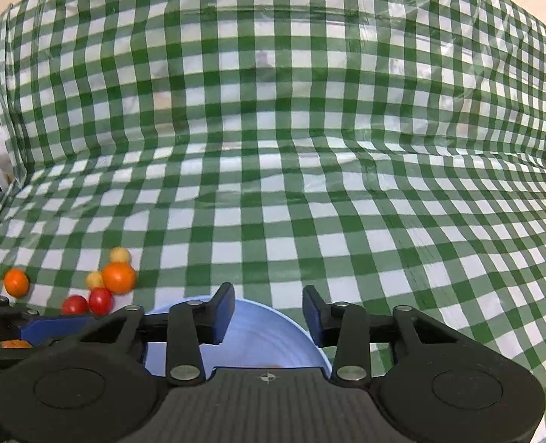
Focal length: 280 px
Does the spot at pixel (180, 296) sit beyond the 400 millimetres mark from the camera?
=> no
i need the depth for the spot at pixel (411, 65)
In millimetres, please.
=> 431 millimetres, roughly.
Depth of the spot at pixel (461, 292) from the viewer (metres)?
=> Approximately 0.274 metres.
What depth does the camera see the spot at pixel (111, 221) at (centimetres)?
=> It's 34.8 centimetres away.
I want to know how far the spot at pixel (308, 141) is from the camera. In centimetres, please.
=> Estimated at 48.5 centimetres.
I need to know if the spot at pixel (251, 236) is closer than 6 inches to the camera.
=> no
